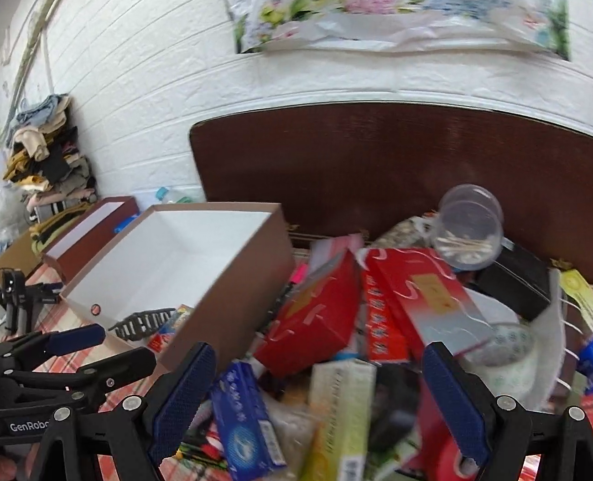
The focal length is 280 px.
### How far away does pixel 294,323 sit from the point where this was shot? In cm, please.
24.9 cm

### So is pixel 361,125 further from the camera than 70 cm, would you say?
no

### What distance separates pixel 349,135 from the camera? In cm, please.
36.5 cm

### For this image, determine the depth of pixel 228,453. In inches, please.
7.4 in

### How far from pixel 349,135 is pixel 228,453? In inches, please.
15.6 in

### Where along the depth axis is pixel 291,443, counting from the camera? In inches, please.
7.3 in

